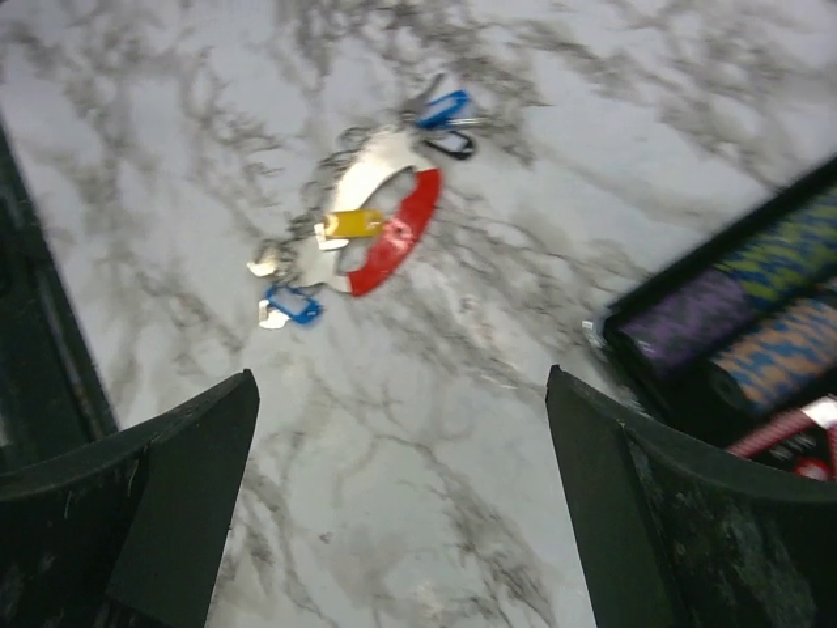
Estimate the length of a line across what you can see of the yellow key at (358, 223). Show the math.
Actual size ~ 4.5 cm
Edge pixels: (324, 225), (382, 222)
Size in the image = sqrt((382 - 324)**2 + (225 - 222)**2) = 58 px
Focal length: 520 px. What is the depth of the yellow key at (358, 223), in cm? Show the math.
Depth = focal length * actual size / size in the image = 520 * 4.5 / 58 = 40.3 cm
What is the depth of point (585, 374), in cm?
33.8
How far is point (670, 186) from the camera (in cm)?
36.1
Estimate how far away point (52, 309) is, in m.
0.447
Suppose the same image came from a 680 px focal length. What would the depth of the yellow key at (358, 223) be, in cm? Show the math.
Depth = focal length * actual size / size in the image = 680 * 4.5 / 58 = 52.8 cm
